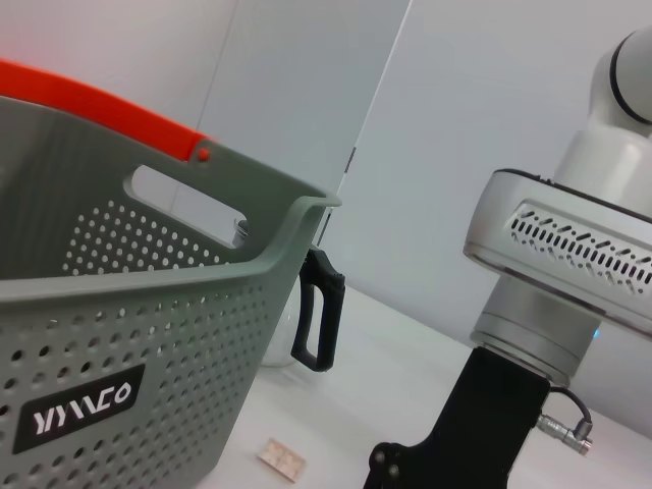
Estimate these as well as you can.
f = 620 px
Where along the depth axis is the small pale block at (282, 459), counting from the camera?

About 0.435 m from the camera.

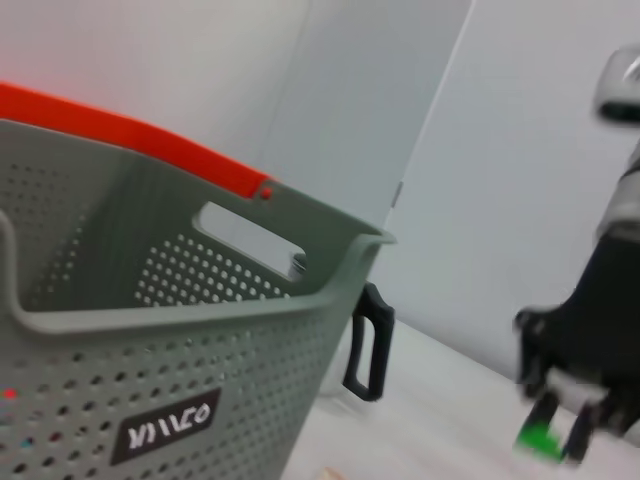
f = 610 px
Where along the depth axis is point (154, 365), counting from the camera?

About 0.235 m from the camera.

